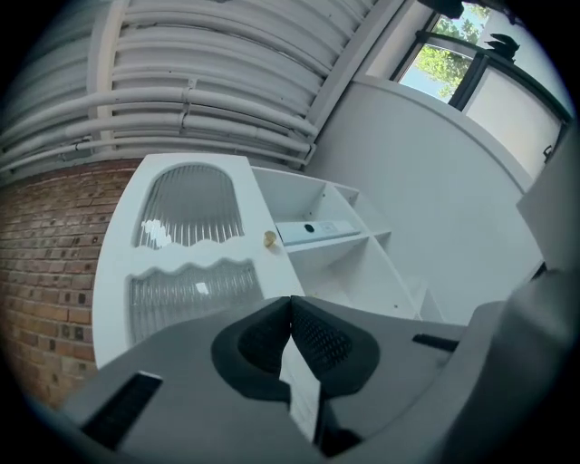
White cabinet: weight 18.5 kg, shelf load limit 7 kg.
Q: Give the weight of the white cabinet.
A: 18.5 kg
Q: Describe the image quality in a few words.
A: Slightly soft fisheye view with dark corners
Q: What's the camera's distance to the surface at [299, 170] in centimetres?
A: Approx. 157.7 centimetres.
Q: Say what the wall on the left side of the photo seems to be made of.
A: Brick
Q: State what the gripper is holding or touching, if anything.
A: The gripper's fingers are closed together and don't appear to be holding anything.
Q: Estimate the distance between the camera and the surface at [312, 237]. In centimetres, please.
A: Approx. 36.6 centimetres.
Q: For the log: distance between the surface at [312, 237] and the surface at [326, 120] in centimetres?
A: Approx. 152.1 centimetres.
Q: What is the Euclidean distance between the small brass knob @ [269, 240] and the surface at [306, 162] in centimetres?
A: Approx. 137.0 centimetres.
